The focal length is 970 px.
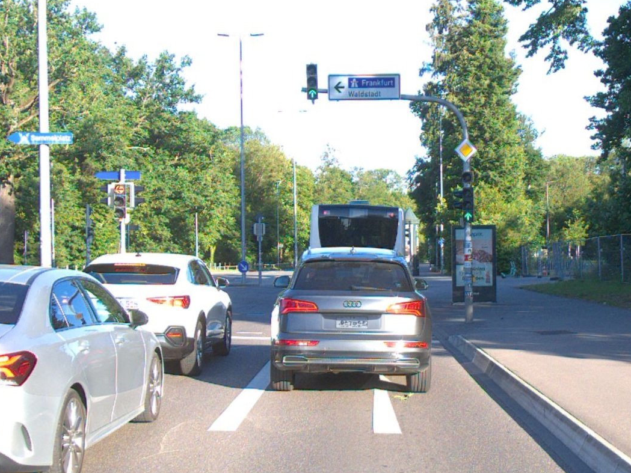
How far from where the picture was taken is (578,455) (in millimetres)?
7585

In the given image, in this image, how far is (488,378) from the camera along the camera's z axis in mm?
12634

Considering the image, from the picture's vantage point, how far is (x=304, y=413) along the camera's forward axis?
9.92 meters

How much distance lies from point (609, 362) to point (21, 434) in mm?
8753

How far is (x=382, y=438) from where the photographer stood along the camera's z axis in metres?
8.38

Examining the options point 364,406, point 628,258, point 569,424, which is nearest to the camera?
point 569,424

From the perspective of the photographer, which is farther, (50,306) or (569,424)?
(569,424)

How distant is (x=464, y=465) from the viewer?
23.6ft

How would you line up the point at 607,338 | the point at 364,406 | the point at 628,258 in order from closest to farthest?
the point at 364,406 → the point at 607,338 → the point at 628,258

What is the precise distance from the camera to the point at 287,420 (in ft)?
30.5

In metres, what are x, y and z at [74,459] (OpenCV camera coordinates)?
(-1.57, 1.39, 6.44)

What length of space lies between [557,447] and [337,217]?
672 inches

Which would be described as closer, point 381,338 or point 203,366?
point 381,338

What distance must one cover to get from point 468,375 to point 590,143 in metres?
28.3

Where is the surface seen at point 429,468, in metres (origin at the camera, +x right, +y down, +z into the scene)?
(0.84, 1.65, 7.16)

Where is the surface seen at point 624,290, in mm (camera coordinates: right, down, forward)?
(10098, 1678, 31230)

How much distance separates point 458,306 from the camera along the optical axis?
95.4 ft

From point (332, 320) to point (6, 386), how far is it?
16.5 feet

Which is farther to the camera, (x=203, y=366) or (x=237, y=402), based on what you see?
(x=203, y=366)

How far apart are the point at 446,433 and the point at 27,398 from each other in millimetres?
4030

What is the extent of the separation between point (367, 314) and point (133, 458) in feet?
11.9

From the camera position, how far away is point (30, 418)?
588 cm

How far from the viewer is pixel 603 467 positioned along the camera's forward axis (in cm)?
717
